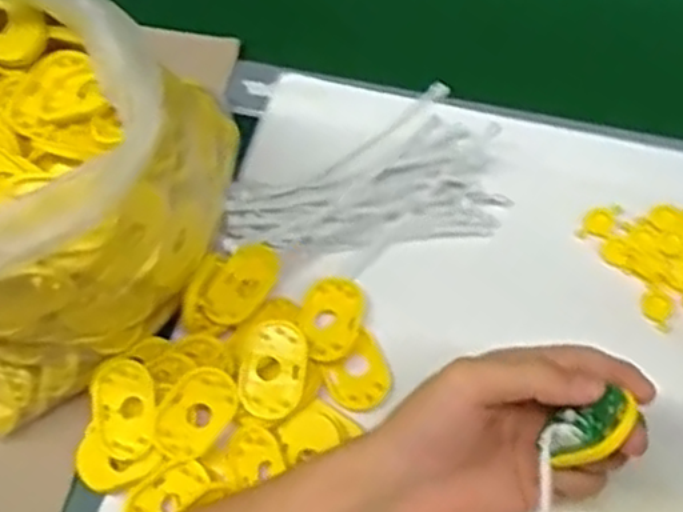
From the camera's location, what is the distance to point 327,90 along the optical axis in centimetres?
60.8

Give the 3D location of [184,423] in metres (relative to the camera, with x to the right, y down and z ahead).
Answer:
(-0.087, 0.093, 0.499)

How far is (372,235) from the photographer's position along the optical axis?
1.819ft

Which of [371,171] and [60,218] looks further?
[371,171]

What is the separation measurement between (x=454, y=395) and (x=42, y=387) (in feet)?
0.808

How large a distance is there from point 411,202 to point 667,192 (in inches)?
6.01

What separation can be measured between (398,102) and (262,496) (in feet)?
0.907

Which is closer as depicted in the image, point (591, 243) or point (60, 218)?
point (60, 218)

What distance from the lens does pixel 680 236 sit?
0.533 meters

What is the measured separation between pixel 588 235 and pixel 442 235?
8.6 cm

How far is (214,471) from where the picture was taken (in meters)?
0.506

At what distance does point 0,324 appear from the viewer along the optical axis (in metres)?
0.442

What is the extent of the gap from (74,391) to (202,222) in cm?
13.0

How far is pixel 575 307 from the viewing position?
1.731 feet

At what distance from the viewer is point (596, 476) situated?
1.450ft

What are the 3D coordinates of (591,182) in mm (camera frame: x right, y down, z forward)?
(152, -45, 557)

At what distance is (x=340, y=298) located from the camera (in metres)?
0.538

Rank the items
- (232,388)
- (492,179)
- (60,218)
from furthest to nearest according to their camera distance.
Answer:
(492,179), (232,388), (60,218)

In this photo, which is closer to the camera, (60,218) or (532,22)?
(60,218)

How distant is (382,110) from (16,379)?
0.282 metres

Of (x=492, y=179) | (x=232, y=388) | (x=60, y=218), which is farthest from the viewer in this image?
(x=492, y=179)

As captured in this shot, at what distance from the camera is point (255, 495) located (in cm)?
45.5

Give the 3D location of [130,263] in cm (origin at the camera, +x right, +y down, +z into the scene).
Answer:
(-10.5, 0.4, 44.5)
